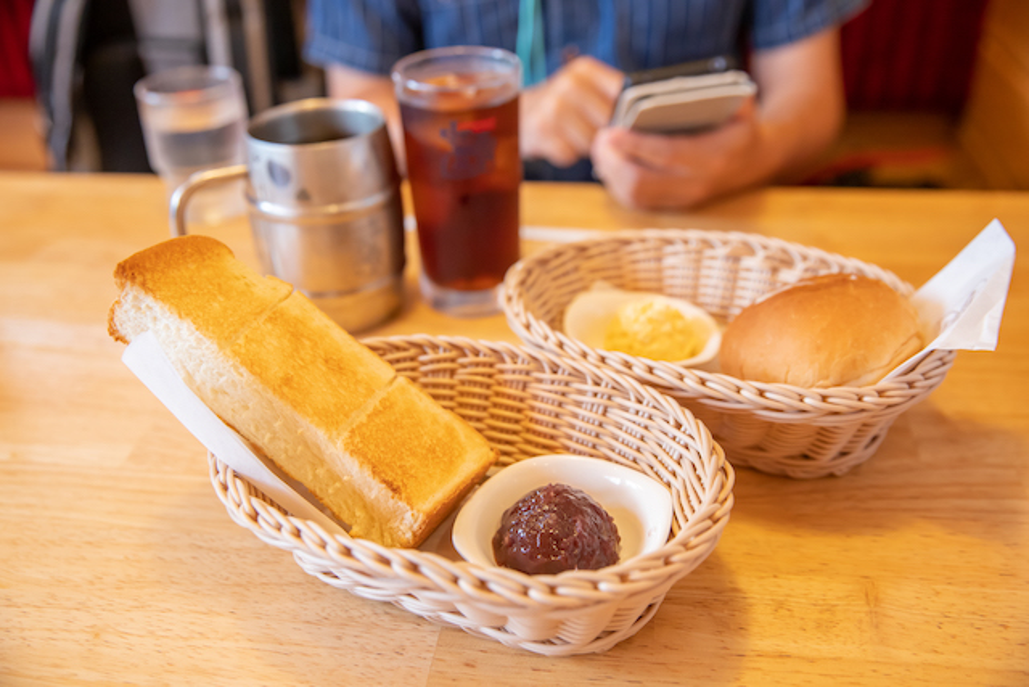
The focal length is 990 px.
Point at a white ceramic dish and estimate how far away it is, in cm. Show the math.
Pixel: (579, 473)
Edges: (462, 507), (671, 499)
Apparent span = √((671 - 462)² + (507 - 499)²) = 209 px
Physical span ≈ 8.7 cm
Distance from the camera = focal length · physical span / apparent span = 990 · 8.7 / 209 = 41.2 cm
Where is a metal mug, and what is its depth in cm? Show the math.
Pixel: (322, 205)
Edges: (269, 110), (383, 320)
Apparent span = √((383 - 269)² + (320 - 110)²) = 239 px
Physical span ≈ 13.0 cm
Distance from the camera = focal length · physical span / apparent span = 990 · 13.0 / 239 = 53.8 cm
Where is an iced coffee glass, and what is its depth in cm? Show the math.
Pixel: (463, 169)
Edges: (457, 47), (467, 314)
Apparent span = √((467 - 457)² + (314 - 47)²) = 267 px
Physical span ≈ 15.0 cm
Distance from the camera = focal length · physical span / apparent span = 990 · 15.0 / 267 = 55.6 cm
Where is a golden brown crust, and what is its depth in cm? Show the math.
Pixel: (301, 388)
Edges: (127, 259), (455, 504)
Apparent span = √((455 - 127)² + (504 - 259)²) = 409 px
Physical span ≈ 17.0 cm
Distance from the camera = focal length · physical span / apparent span = 990 · 17.0 / 409 = 41.1 cm
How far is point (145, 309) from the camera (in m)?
0.42
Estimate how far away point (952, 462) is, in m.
0.47
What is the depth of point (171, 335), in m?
0.41
